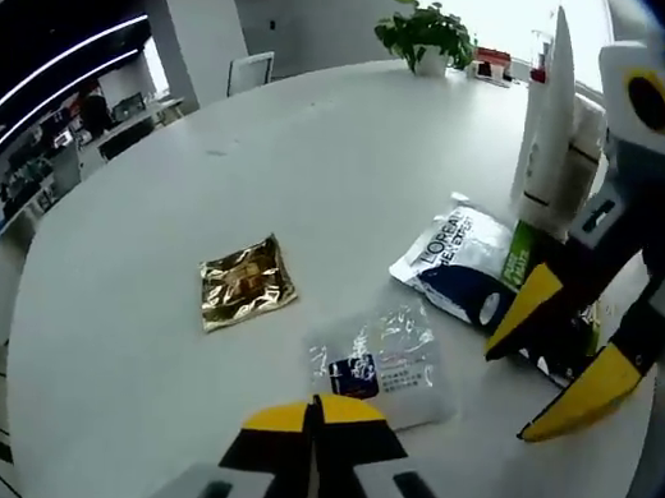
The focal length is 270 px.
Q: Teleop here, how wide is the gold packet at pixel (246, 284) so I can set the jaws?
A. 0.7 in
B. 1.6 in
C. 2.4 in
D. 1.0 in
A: C
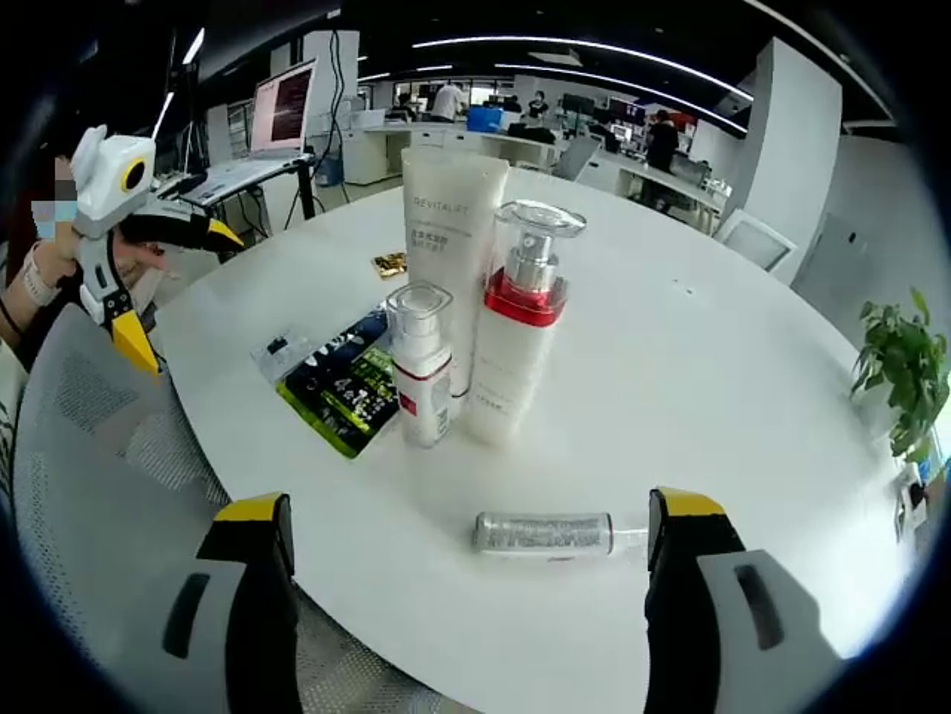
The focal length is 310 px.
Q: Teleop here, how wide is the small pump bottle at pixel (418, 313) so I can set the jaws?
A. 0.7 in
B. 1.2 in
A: B
